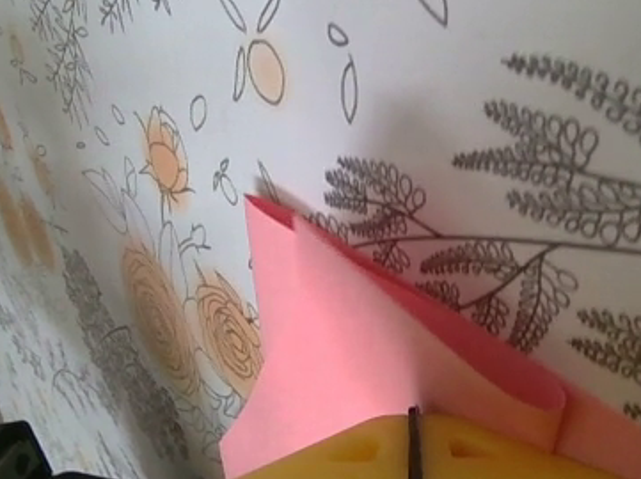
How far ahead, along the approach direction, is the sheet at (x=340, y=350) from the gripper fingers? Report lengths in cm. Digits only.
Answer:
1.3
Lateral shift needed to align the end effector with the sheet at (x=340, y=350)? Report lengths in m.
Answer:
0.011 to the left
